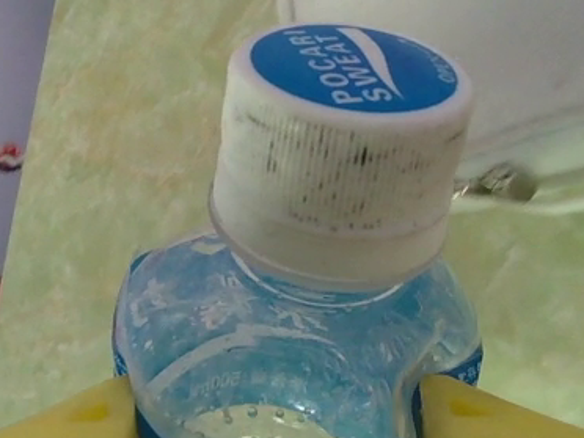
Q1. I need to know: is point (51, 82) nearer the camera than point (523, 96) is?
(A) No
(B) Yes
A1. A

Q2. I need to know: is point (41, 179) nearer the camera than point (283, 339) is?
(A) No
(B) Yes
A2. A

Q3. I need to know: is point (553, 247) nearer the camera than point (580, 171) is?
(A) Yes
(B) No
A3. B

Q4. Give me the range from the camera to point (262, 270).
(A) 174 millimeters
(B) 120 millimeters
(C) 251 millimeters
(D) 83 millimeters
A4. D

